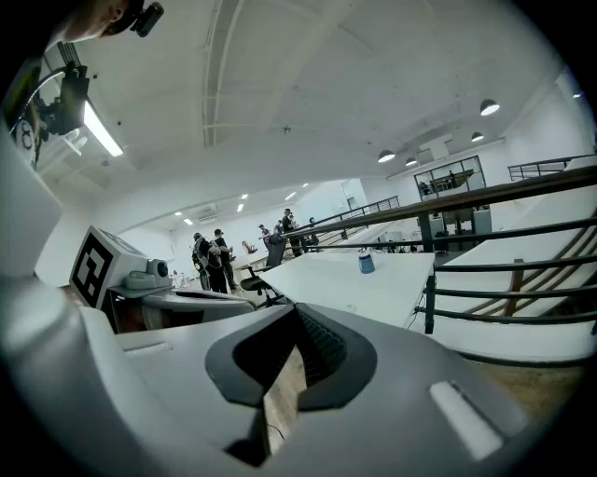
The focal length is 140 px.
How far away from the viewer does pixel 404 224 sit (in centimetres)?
605.8

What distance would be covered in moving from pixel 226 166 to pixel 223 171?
0.134 m

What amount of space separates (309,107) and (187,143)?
2.529 metres

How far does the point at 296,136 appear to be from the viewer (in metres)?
3.022

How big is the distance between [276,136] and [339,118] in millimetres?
1568

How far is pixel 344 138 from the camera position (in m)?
3.488

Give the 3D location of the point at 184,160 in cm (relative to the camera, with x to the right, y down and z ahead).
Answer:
(-229.7, -154.1, 217.8)

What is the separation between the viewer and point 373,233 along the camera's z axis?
4885 millimetres

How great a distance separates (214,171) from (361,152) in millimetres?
4515

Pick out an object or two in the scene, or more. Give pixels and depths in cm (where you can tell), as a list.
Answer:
- cup (366, 264): 67.9 cm
- railing (429, 280)
- desk (373, 290): 53.8 cm

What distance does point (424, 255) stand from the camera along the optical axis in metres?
0.611

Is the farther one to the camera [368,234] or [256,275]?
[368,234]

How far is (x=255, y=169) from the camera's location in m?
2.950

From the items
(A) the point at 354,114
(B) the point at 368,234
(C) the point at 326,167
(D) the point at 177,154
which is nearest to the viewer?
(D) the point at 177,154

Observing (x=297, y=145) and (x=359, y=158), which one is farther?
(x=359, y=158)

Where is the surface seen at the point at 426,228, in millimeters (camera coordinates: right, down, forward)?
(744, -48, 650)

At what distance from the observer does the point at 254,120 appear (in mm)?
2181

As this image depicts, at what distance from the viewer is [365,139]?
366.8 centimetres
